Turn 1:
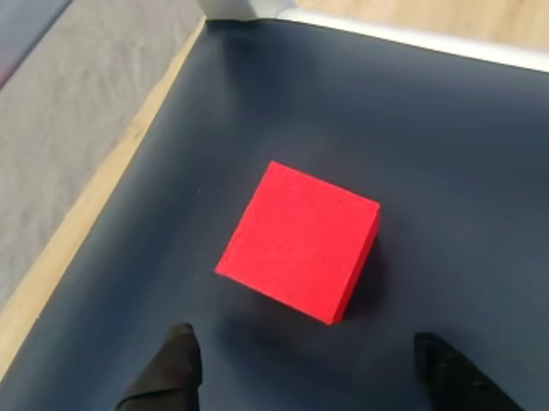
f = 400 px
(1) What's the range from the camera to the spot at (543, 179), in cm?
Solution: 12.8 cm
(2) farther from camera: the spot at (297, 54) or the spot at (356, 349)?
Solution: the spot at (297, 54)
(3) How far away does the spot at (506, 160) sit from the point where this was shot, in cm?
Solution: 13.4 cm
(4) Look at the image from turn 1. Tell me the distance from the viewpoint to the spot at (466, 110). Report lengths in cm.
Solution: 14.5 cm
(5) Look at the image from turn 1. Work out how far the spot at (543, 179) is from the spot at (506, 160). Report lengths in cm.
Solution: 1.4 cm
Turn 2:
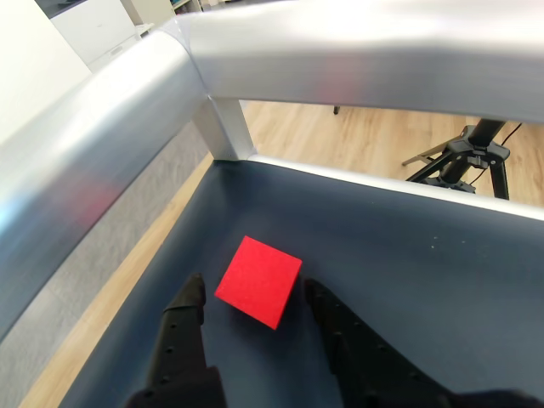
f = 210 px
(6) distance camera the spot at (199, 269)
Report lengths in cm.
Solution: 15.4 cm
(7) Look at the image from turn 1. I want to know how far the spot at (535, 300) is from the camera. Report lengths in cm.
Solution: 11.7 cm
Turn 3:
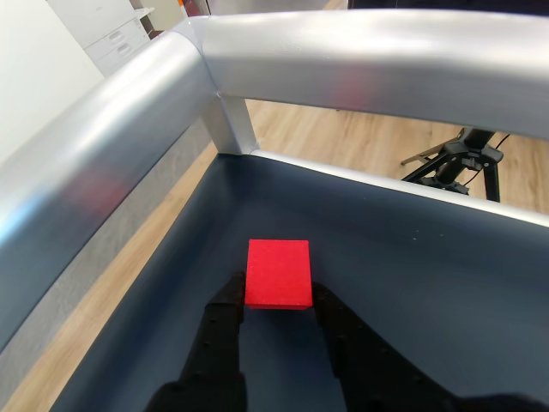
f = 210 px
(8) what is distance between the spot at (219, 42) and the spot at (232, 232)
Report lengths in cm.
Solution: 13.1 cm
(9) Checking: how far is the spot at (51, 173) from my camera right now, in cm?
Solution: 9.4 cm
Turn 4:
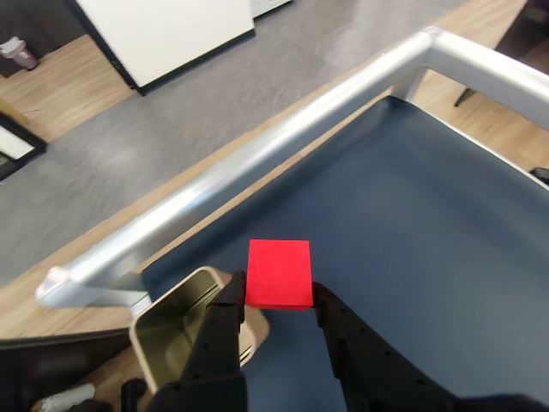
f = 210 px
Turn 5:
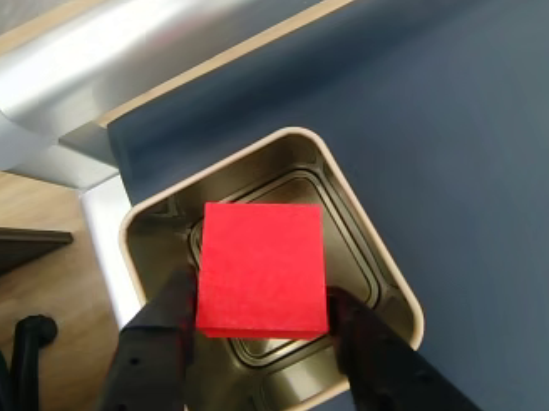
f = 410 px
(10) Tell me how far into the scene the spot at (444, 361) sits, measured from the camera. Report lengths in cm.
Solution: 18.5 cm
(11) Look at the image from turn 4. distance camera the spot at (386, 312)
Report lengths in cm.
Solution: 20.2 cm
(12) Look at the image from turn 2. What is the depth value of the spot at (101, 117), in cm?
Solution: 9.8 cm
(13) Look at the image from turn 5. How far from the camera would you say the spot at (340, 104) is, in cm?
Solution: 18.5 cm
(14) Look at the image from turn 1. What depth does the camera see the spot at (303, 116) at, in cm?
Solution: 16.5 cm
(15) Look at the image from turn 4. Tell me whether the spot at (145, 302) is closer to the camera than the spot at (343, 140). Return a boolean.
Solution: true
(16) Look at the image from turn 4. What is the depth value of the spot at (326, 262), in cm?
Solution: 21.9 cm
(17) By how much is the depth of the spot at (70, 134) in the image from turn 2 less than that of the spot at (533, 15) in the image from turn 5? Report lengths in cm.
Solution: 8.5 cm
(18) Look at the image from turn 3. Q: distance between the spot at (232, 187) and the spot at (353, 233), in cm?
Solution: 11.0 cm
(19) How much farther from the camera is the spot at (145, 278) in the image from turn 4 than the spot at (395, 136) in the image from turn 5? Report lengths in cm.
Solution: 4.4 cm
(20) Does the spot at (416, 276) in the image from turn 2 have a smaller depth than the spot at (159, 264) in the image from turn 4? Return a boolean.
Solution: true
